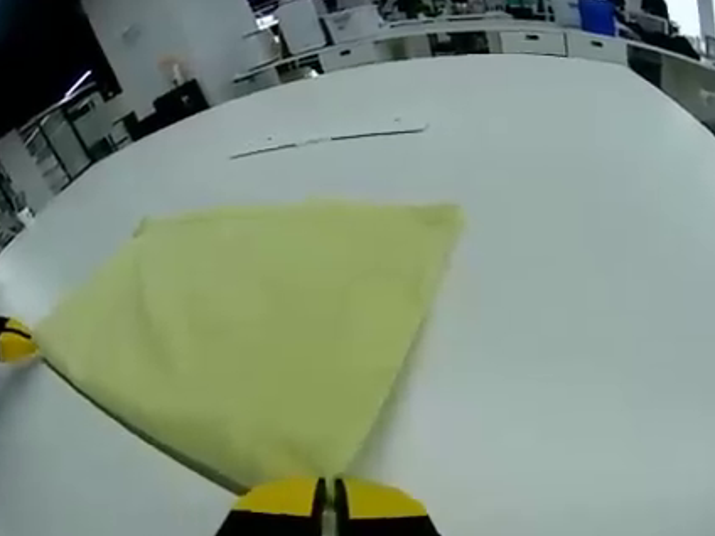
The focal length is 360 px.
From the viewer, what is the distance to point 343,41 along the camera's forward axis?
77.28 inches

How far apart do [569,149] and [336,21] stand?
2.162 meters

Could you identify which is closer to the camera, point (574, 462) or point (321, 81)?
point (574, 462)

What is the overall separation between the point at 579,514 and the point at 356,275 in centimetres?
17.1

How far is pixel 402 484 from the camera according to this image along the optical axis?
120 millimetres

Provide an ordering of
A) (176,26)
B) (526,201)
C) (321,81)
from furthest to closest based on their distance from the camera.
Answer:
(176,26) > (321,81) > (526,201)

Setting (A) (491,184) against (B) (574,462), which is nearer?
(B) (574,462)

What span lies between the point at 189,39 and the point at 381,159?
262.3 centimetres

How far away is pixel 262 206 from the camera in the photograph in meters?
0.329

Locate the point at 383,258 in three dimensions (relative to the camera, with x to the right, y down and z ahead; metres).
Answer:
(0.016, -0.006, 0.222)

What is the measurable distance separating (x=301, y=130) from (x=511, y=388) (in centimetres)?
47.1

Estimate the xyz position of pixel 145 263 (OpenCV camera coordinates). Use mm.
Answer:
(-207, -9, 307)

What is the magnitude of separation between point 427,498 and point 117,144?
5.914 meters

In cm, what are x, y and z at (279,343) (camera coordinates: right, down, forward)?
(-4.0, 3.9, 17.8)

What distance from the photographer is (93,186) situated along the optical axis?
0.857 meters

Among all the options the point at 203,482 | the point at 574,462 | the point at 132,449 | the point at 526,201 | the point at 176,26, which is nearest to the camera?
the point at 574,462

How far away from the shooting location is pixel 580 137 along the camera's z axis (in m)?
0.311

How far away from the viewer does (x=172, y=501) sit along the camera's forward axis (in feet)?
0.415

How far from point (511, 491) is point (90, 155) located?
640.0 centimetres

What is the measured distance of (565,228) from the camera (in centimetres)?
21.0

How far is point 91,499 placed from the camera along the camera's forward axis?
0.128m

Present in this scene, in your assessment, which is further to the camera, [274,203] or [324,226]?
[274,203]

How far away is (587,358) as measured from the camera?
14.0cm
